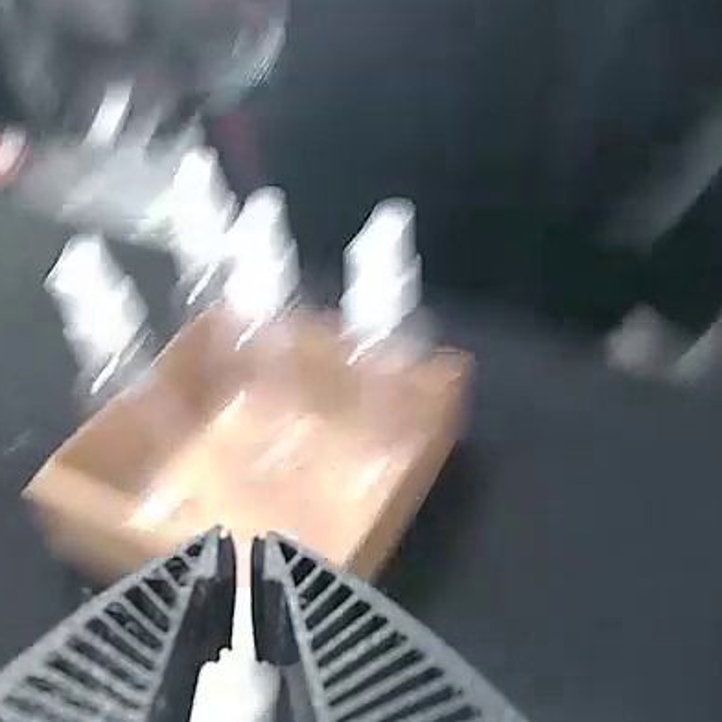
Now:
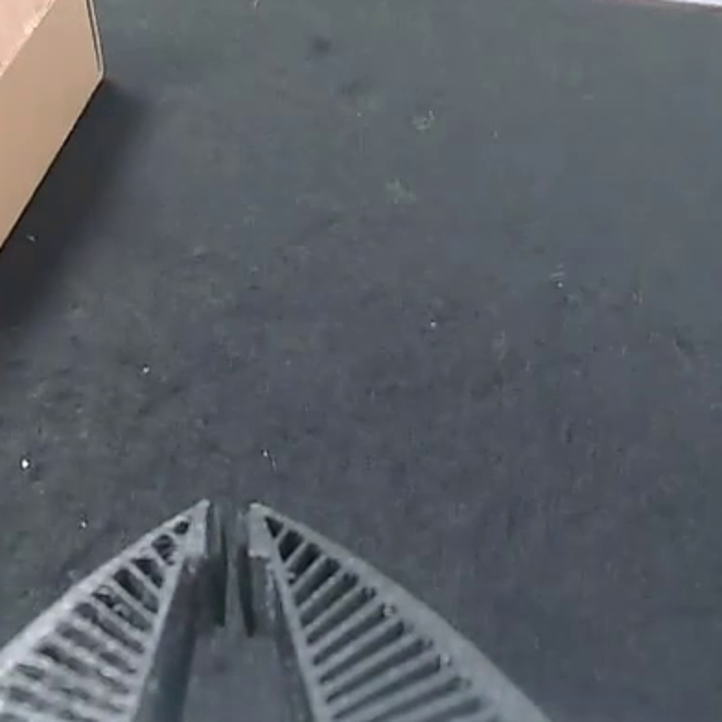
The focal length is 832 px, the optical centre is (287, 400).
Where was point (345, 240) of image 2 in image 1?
[629, 566]
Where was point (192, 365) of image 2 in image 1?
[500, 660]
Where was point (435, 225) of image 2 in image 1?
[708, 564]
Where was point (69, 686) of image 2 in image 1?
on the gripper
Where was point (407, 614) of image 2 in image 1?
on the gripper
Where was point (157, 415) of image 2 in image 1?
hidden
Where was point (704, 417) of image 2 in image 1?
out of view
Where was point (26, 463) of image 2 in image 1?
hidden
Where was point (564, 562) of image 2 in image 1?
out of view
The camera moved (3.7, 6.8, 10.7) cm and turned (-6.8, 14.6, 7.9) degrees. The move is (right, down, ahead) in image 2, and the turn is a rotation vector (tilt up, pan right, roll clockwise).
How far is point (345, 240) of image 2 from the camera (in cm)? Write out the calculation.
In image 1: (629, 566)
Lens distortion: small
Corrected for the turn = (629, 566) rotated by (6.8, -14.6, -7.9) degrees = (409, 427)
Shift in y = 427 - 240 = 187 px
Pixels from centre = 427 - 400 = 27 px
Depth = (focal length × move down - pixels from centre × move ahead) / shift = (832 × 6.8 - 27 × 10.7) / 187 = (5657.6 - 288.9) / 187 = 5368.7 / 187 = 28.7 cm
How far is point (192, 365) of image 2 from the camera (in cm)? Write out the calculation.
In image 1: (500, 660)
Lens distortion: small
Corrected for the turn = (500, 660) rotated by (6.8, -14.6, -7.9) degrees = (306, 532)
Shift in y = 532 - 365 = 167 px
Pixels from centre = 532 - 400 = 132 px
Depth = (focal length × move down - pixels from centre × move ahead) / shift = (832 × 6.8 - 132 × 10.7) / 167 = (5657.6 - 1412.4) / 167 = 4245.2 / 167 = 25.4 cm
